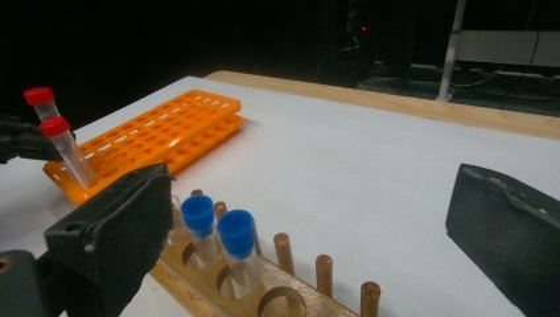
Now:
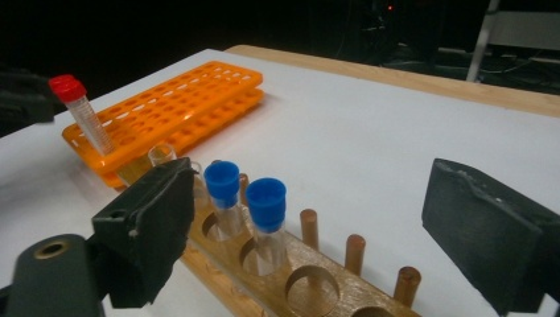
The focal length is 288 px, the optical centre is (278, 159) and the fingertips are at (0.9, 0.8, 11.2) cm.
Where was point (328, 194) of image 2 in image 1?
[305, 215]
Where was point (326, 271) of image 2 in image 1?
[296, 291]
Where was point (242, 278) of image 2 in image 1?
[218, 302]
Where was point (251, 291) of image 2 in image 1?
[226, 314]
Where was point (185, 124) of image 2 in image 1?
[167, 153]
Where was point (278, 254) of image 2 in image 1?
[251, 277]
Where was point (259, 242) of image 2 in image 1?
[233, 268]
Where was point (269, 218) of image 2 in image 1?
[240, 246]
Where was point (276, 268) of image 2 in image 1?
[250, 291]
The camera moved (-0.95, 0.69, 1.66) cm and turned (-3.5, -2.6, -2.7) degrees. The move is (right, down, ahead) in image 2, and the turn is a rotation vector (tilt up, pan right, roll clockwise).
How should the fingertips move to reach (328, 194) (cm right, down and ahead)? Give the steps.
Match in image 1: (305, 215)
Lens distortion: small
With the camera's turn undone = (305, 215) rotated by (3.5, 2.6, 2.7) degrees = (316, 199)
Shift in x = 316 − 328 = -12 px
Pixels from centre = 316 − 278 = 38 px
Depth = (focal length × move right − pixels from centre × move ahead) / shift = (288 × (-0.95) − 38 × 1.66) / (-12) = (-273.6 − 63.08) / (-12) = -336.68 / (-12) = 28.1 cm
Right of the camera = (x − centre x) × depth / focal length = (328 − 278) × 28.1 / 288 = 4.9 cm
Down from the camera = (y − centre y) × depth / focal length = (194 − 159) × 28.1 / 288 = 3.4 cm
From the fingertips = (right, down, depth) − fingertips = (4.9, 3.4, 28.1) − (0.9, 0.8, 11.2) = (4.0, 2.6, 16.9) cm
Between the fingers? no
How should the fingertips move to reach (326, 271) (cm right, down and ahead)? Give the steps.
Match in image 1: (296, 291)
Lens distortion: small
With the camera's turn undone = (296, 291) rotated by (3.5, 2.6, 2.7) degrees = (303, 272)
Shift in x = 303 − 326 = -23 px
Pixels from centre = 303 − 278 = 25 px
Depth = (focal length × move right − pixels from centre × move ahead) / shift = (288 × (-0.95) − 25 × 1.66) / (-23) = (-273.6 − 41.5) / (-23) = -315.1 / (-23) = 13.7 cm
Right of the camera = (x − centre x) × depth / focal length = (326 − 278) × 13.7 / 288 = 2.3 cm
Down from the camera = (y − centre y) × depth / focal length = (271 − 159) × 13.7 / 288 = 5.3 cm
From the fingertips = (right, down, depth) − fingertips = (2.3, 5.3, 13.7) − (0.9, 0.8, 11.2) = (1.4, 4.5, 2.5) cm
Between the fingers? no
